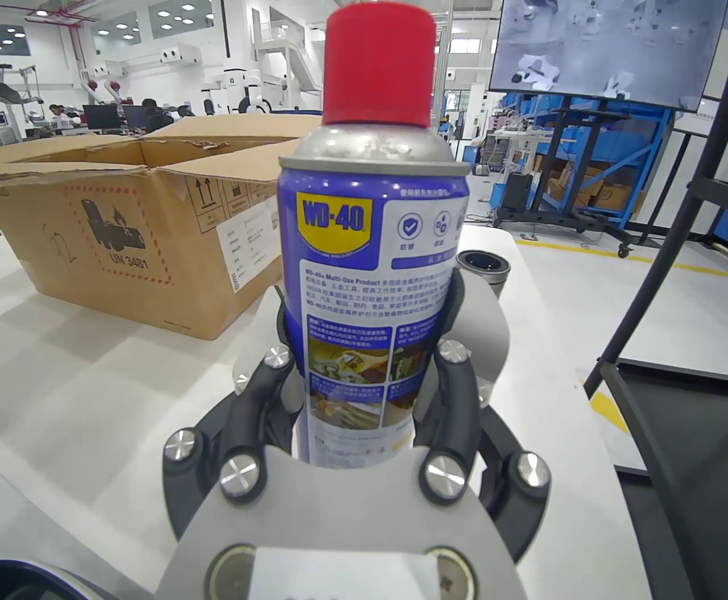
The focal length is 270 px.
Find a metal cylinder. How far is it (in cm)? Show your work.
Position in the image: (476, 259)
Endpoints: (466, 250), (505, 281)
Size in pixels = sqrt((505 - 466)**2 + (281 - 250)**2) = 50 px
Physical size ~ 5.1 cm
Depth = focal length * physical size / size in pixels = 270 * 5.1 / 50 = 27.5 cm
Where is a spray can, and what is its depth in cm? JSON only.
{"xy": [372, 192], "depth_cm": 6.7}
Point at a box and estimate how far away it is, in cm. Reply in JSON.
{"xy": [168, 242], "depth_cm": 21.4}
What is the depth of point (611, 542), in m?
0.133
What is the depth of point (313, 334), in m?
0.089
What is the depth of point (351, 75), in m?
0.069
